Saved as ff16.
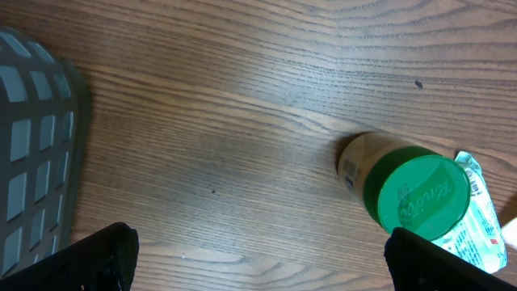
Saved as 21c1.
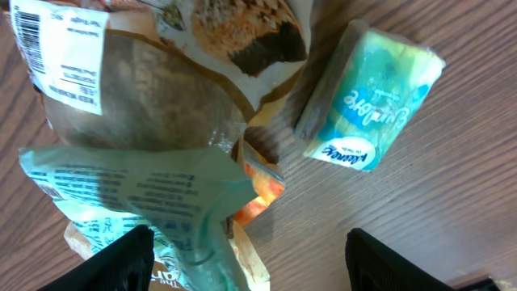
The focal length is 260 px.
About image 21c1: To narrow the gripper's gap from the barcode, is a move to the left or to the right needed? Left
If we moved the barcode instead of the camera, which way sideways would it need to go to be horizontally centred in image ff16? Left
